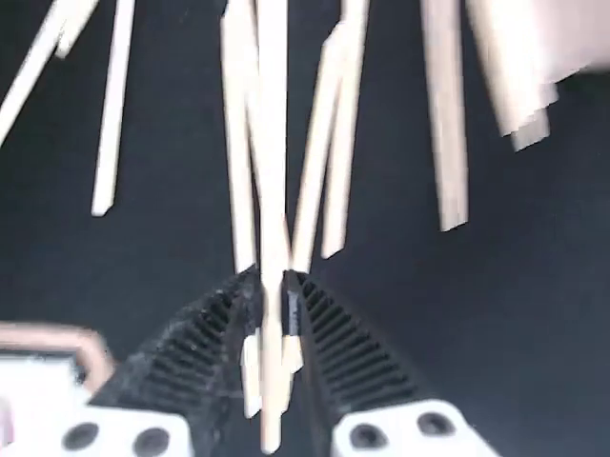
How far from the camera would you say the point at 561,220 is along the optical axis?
0.237 metres

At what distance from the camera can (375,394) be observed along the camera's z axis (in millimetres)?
85

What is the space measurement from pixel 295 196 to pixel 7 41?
5.16 inches

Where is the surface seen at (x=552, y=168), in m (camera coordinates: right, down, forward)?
(0.123, -0.032, 0.228)

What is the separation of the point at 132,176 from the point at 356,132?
103 millimetres

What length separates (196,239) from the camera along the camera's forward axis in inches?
7.86

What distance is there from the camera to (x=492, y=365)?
0.251 metres

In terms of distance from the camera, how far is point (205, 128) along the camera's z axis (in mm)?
189

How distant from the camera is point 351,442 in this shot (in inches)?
2.92

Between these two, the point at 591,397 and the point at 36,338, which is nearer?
the point at 36,338

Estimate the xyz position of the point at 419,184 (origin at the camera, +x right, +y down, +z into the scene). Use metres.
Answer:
(0.051, -0.022, 0.216)

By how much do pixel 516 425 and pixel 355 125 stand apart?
0.209 metres

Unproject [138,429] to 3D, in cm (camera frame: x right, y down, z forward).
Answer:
(-3.0, 3.4, 7.3)

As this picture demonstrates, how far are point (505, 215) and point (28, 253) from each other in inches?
9.04

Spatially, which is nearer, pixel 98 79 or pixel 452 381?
pixel 98 79

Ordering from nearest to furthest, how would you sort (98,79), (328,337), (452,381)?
(328,337), (98,79), (452,381)

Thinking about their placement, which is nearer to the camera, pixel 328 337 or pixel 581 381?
pixel 328 337

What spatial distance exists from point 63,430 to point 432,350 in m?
0.202

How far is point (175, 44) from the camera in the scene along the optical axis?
17.8cm

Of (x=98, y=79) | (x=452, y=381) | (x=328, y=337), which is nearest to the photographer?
(x=328, y=337)

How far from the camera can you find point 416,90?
20.2 centimetres

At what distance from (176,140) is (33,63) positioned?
6.0 cm

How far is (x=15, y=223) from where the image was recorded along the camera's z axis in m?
0.182
